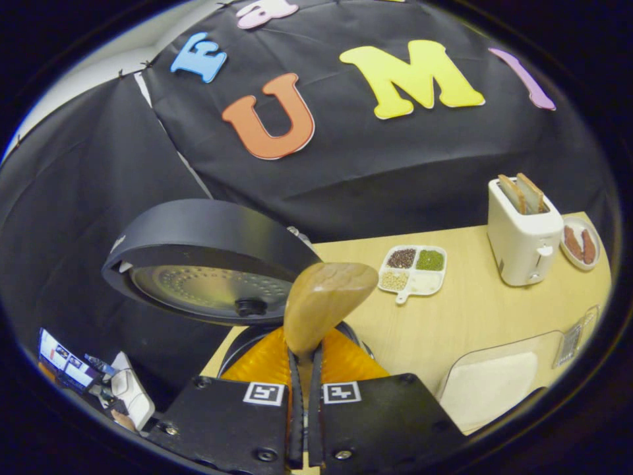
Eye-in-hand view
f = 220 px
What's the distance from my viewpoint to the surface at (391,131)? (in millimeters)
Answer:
548
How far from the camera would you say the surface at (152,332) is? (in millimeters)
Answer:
702
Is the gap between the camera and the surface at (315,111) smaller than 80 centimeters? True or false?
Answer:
true
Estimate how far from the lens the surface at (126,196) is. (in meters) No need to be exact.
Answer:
0.64
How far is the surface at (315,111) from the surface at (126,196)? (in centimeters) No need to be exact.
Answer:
86
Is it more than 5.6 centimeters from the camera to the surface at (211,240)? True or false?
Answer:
true
